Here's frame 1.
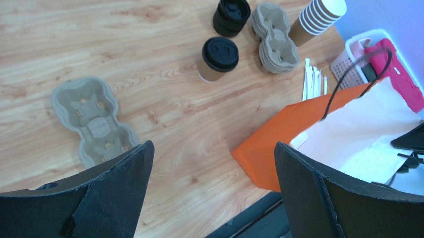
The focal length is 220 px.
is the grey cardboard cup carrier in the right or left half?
left
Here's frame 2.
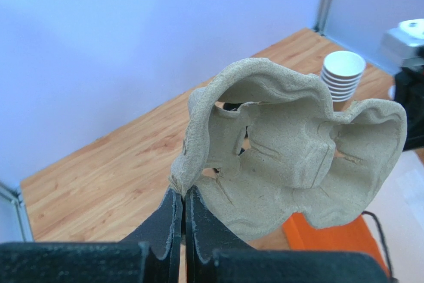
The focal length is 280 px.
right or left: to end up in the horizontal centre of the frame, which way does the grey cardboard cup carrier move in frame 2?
left
